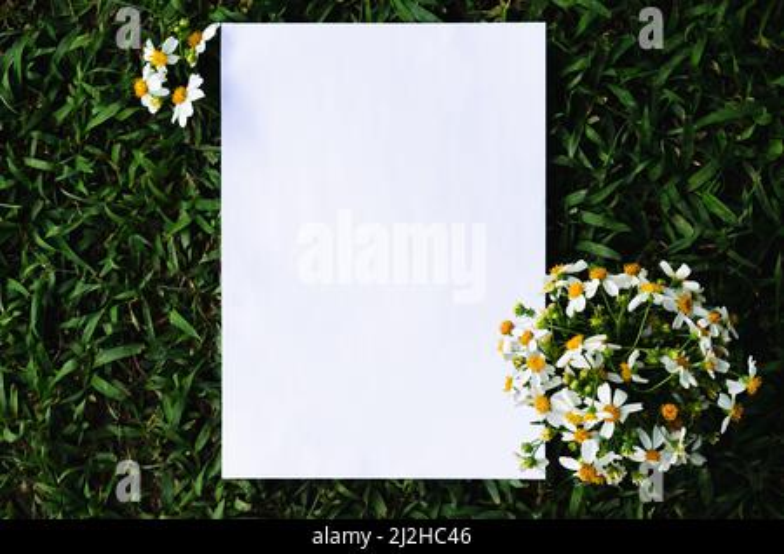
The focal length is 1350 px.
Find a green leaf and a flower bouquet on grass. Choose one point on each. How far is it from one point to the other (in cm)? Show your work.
Green leaf: pixel (115, 354), depth ≈ 90.5 cm
Flower bouquet on grass: pixel (624, 371), depth ≈ 81.1 cm
Offset across the image ≈ 32.4 cm
Depth offset = 90.5 - 81.1 = 9.4 cm
Straight-line distance = sqrt(offset across the image^2 + depth offset^2) = sqrt(32.4^2 + 9.4^2) = 33.7 cm
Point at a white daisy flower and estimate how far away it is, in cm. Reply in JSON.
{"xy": [614, 408], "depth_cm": 81.3}
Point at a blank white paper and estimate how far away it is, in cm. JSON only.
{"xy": [378, 246], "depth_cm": 90.4}
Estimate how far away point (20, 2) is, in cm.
91.2
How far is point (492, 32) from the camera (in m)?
0.898
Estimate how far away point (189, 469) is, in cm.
90.9
